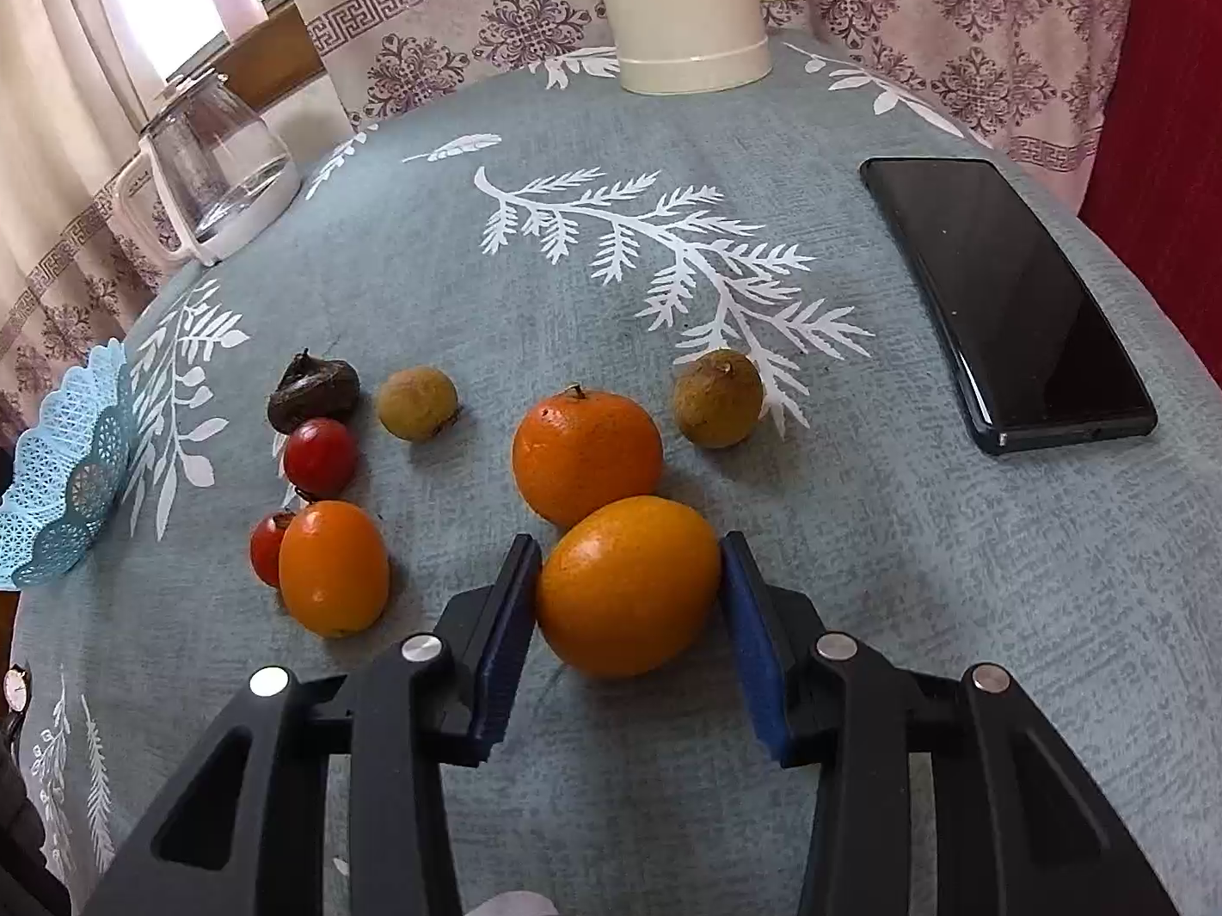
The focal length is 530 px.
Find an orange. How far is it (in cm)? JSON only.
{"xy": [626, 587], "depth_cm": 9.9}
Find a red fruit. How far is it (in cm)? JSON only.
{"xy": [321, 451], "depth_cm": 16.7}
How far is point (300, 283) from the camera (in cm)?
29.8
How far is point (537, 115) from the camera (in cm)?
36.5
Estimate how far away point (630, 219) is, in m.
0.238
